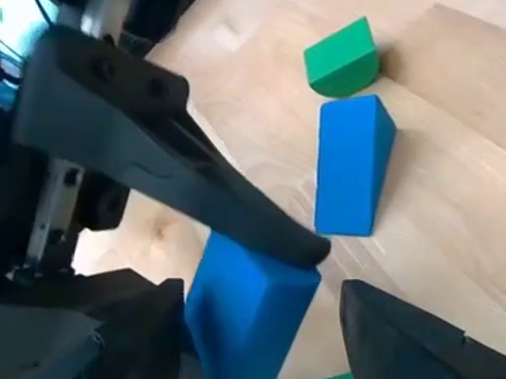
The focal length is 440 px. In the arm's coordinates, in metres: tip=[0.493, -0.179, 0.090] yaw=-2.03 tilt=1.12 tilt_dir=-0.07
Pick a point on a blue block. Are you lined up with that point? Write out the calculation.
Blue block: pixel (248, 321)
Going straight down, the gripper lands at: (267, 301)
Gap right in the picture ≈ 0.003 m
Gap up in the picture ≈ -0.010 m
Picture right, in the arm's axes = (cos(yaw), sin(yaw)) = (cos(-2.03), sin(-2.03)) = (-0.443, -0.896)
Picture up, in the arm's axes = (-sin(yaw), cos(yaw)) = (0.896, -0.443)
Move = gap right × picture right + gap up × picture up = 0.003 × (-0.443, -0.896) + (-0.010) × (0.896, -0.443) = (-0.010, 0.002) m
Target = tip + move = (0.493, -0.179) + (-0.010, 0.002) = (0.483, -0.177) m
Length of the move = √((-0.010)² + 0.002²) = 0.010 m
Lined up (within 0.02 m)? 0.010 < 0.02, so yes
